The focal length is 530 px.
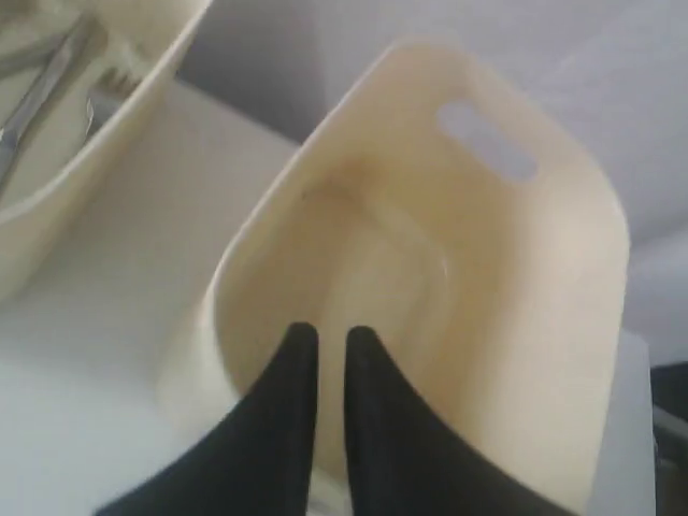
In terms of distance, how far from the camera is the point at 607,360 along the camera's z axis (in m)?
0.26

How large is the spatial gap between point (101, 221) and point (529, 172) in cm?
28.1

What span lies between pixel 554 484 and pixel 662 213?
30.1 centimetres

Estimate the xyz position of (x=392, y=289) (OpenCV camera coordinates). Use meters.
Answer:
(0.038, 0.043, 0.402)

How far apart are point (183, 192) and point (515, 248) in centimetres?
22.8

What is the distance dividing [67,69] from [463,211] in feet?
0.94

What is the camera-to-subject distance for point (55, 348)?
0.28 meters

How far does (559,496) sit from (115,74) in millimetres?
355

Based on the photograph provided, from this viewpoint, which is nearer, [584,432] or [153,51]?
[584,432]

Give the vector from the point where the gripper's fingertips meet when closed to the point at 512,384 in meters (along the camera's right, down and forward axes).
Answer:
(0.095, 0.052, 0.177)

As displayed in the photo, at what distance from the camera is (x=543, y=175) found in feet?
1.11

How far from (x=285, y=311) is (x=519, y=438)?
162 mm

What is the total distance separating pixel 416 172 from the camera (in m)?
0.39

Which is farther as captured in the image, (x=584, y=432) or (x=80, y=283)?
(x=80, y=283)

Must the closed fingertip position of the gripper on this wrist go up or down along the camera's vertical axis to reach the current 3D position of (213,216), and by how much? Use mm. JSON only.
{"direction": "up", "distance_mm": 43}

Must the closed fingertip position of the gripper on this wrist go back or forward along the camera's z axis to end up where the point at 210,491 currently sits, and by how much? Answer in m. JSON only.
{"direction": "back", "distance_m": 0.059}

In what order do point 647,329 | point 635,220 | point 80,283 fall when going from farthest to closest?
point 647,329 > point 635,220 > point 80,283

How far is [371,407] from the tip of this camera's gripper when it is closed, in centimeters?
2.7

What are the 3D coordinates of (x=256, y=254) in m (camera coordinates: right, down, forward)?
(-0.059, 0.014, 0.358)

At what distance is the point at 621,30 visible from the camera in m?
0.33

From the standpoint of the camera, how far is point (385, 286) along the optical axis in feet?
1.31

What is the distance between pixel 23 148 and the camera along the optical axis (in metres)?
0.31

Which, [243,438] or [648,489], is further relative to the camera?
[648,489]

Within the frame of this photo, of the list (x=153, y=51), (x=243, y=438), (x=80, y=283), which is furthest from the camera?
(x=153, y=51)

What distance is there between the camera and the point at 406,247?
42.4 cm

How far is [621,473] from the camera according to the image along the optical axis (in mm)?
426

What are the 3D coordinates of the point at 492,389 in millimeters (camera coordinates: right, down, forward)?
(87, 91, 309)
